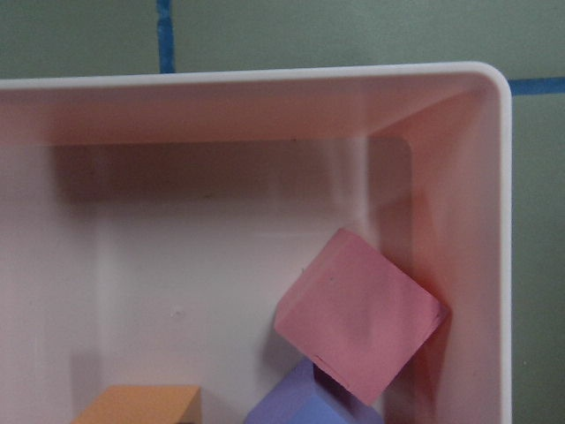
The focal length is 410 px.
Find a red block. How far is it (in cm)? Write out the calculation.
Location: (354, 313)
Edge pixels: (316, 363), (397, 267)
Apparent span = √((397 - 316)² + (363 - 267)²) = 126 px
Physical span ≈ 6.2 cm
Distance from the camera = focal length × physical span / apparent span = 410 × 6.2 / 126 = 20.2 cm
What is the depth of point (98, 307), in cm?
26.9
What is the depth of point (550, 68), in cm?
25.8
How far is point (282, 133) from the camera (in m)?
0.250
